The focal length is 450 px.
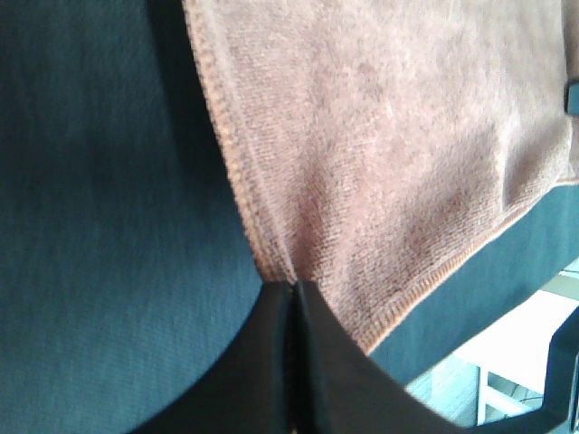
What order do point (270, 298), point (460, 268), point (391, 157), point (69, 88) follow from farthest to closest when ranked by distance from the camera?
1. point (460, 268)
2. point (391, 157)
3. point (69, 88)
4. point (270, 298)

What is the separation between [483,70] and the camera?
27.7 cm

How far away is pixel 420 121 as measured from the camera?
0.782 feet

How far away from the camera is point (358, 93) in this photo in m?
0.204

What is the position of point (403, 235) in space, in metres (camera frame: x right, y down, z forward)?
(0.057, 0.019, 0.221)

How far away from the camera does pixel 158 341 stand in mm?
165

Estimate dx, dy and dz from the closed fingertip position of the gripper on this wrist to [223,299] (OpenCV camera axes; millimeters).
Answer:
(-26, 10, 59)

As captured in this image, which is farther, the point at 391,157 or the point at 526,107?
the point at 526,107

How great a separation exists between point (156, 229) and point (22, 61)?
2.53 inches

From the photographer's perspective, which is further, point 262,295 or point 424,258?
point 424,258

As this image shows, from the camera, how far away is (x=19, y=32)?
0.119 metres

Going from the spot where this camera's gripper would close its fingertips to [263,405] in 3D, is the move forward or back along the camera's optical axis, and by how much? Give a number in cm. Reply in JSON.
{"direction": "back", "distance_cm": 5.6}

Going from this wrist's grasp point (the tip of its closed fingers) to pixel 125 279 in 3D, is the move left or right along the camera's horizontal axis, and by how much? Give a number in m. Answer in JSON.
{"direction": "left", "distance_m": 0.055}

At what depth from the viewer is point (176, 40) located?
14.7 cm

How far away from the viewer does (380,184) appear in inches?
8.39

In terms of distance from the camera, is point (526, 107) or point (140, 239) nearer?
point (140, 239)

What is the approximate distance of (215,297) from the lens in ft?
0.583

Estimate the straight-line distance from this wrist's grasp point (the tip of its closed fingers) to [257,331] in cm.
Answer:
3.2

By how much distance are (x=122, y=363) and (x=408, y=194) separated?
0.152 meters

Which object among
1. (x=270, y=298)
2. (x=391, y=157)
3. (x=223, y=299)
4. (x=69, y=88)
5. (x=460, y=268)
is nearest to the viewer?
(x=270, y=298)

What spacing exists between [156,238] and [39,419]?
2.63 inches

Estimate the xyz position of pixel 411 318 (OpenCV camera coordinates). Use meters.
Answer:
(0.076, 0.075, 0.277)

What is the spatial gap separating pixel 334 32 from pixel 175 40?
0.243 feet

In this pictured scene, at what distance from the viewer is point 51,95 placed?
12.6 centimetres

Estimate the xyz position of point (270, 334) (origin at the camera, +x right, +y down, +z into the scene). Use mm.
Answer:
(-3, 27, 88)

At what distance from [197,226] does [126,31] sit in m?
0.070

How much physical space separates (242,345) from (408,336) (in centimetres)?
22.0
